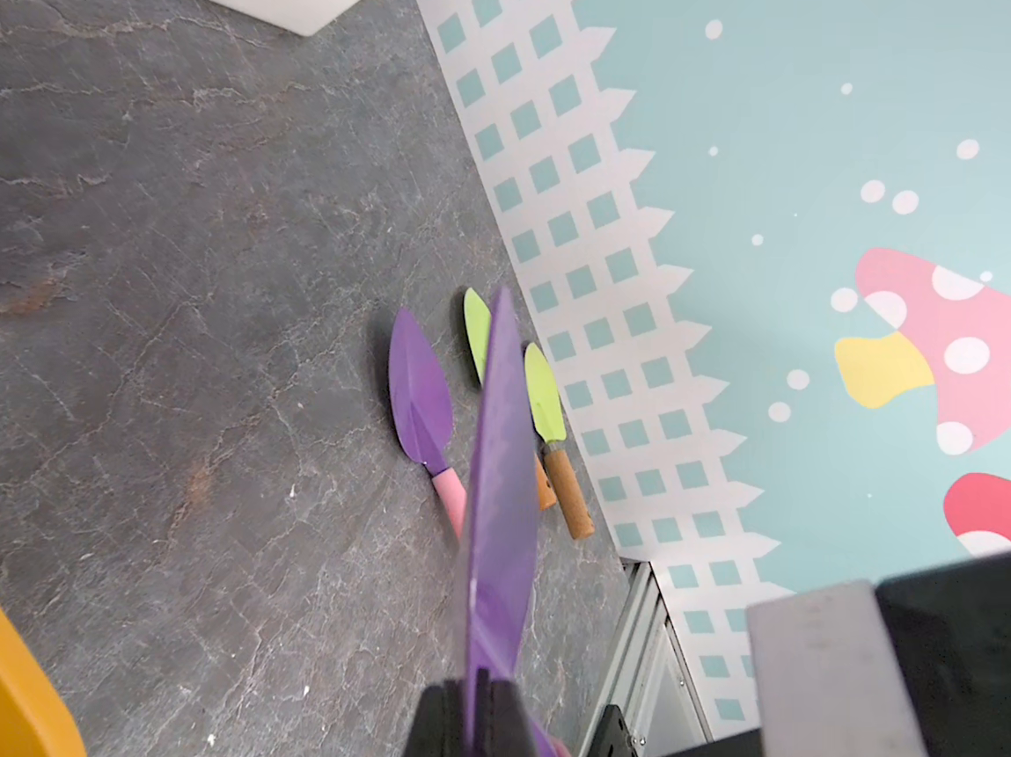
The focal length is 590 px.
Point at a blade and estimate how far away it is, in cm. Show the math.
Location: (423, 414)
Edge pixels: (402, 310), (434, 473)
Apparent size = sqrt((434 - 402)^2 + (473 - 310)^2) = 166 px
True size: about 11.2 cm
Depth = focal length * true size / apparent size = 590 * 11.2 / 166 = 39.8 cm
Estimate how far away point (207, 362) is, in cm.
30.1
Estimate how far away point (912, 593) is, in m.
0.087
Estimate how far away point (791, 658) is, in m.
0.090
